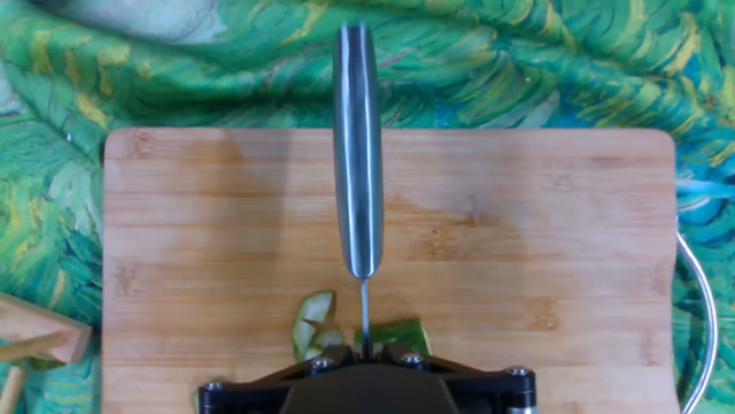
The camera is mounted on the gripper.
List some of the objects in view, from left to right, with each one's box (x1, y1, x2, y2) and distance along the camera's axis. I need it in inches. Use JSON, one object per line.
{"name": "green patterned cloth", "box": [0, 0, 735, 413], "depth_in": 11.8}
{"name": "wooden cutting board", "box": [102, 129, 678, 414], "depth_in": 12.1}
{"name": "green cucumber piece", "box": [292, 291, 335, 362], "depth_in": 11.9}
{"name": "green cucumber piece", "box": [311, 328, 345, 350], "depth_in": 11.9}
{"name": "green cucumber piece", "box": [354, 319, 432, 355], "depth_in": 11.9}
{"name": "metal ring", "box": [676, 231, 719, 414], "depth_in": 12.5}

